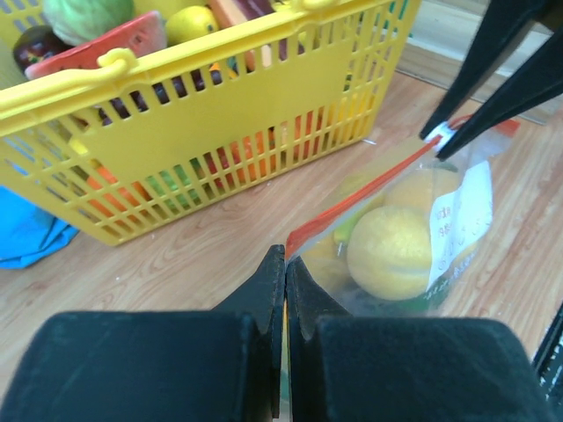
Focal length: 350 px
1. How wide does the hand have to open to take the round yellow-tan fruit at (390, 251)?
Close to 4.8 centimeters.
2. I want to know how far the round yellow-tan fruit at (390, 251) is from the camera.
Somewhere near 19.9 centimeters.
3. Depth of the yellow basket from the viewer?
The depth is 33.8 centimeters.
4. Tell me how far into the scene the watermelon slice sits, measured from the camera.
That's 37.6 centimeters.
